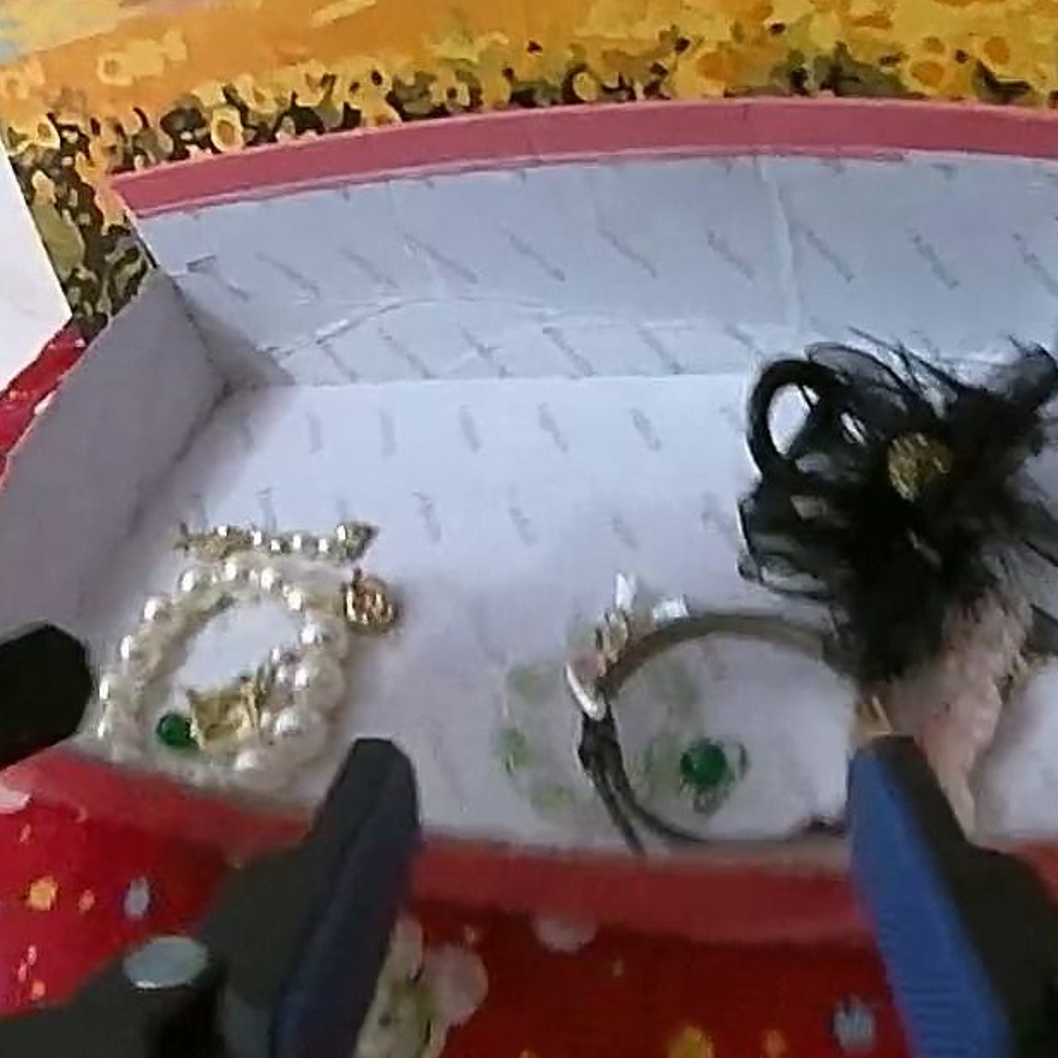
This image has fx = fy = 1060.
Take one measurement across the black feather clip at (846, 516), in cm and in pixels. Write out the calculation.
Physical size ≈ 6.3 cm
Endpoints: (744, 542), (1027, 472)
Size in pixels = sqrt((1027 - 744)^2 + (542 - 472)^2) = 292 px
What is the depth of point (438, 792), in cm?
22.0
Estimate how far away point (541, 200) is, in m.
0.27
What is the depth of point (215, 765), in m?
0.23
